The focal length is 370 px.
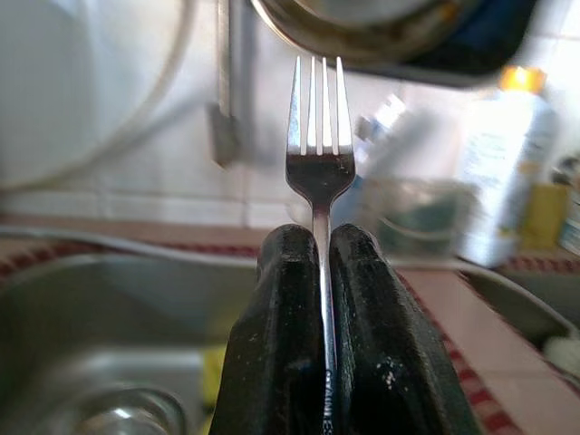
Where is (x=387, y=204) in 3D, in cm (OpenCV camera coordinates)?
(10.6, -1.3, 40.4)

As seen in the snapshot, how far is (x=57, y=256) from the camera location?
1.293 feet

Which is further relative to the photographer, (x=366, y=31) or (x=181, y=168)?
(x=181, y=168)

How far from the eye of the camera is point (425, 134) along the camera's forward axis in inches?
18.82

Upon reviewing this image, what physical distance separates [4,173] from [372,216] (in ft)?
1.487

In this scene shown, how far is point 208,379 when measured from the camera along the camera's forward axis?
1.359 ft

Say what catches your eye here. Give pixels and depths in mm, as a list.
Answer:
- silver fork [321, 172]: 128 mm

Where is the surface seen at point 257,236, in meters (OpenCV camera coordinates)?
(-0.044, 0.027, 0.476)

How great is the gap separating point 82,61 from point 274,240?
17.29 inches

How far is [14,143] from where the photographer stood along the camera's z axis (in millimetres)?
439

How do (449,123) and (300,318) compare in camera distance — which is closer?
(300,318)

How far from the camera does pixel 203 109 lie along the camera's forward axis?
17.46 inches

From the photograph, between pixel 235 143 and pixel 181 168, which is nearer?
pixel 235 143

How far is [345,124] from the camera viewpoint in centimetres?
13.7

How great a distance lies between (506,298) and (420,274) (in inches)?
5.52

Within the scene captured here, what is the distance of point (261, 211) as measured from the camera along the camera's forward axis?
499 millimetres

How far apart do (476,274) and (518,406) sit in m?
0.207

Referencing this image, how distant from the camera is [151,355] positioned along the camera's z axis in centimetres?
44.0
